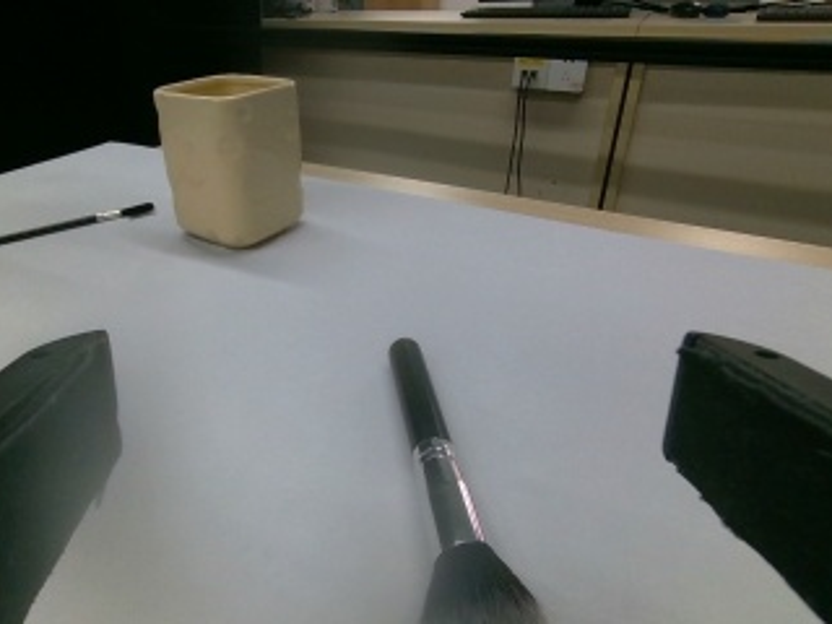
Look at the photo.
Would you mind estimating how wide the cup is?
about 3.7 inches
How far into the scene is the cup, counting from the camera?
about 14.8 inches
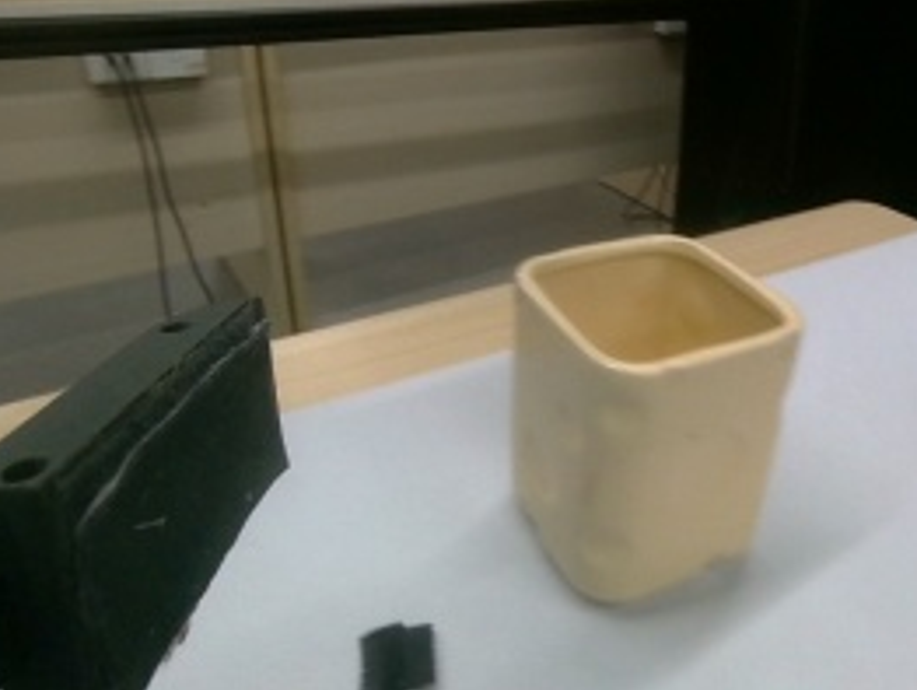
How far into the scene is the cup, counting from the camera?
about 9.1 inches
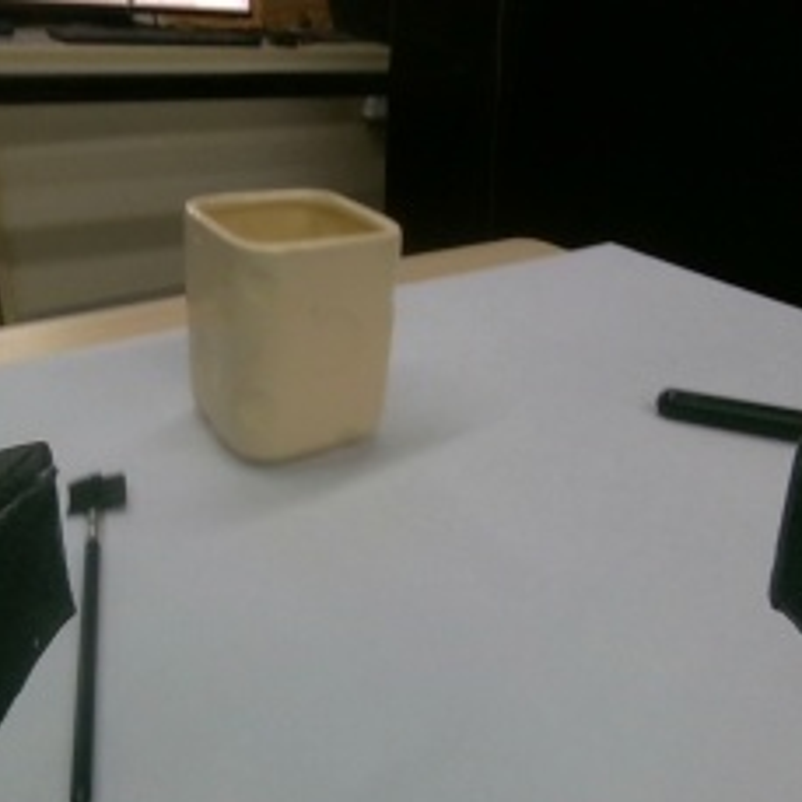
How far into the scene is the cup, counting from the camera?
about 12.7 inches
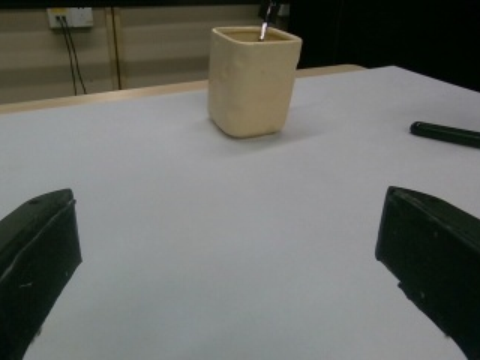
How far into the scene is the cup, counting from the camera?
about 13.2 inches
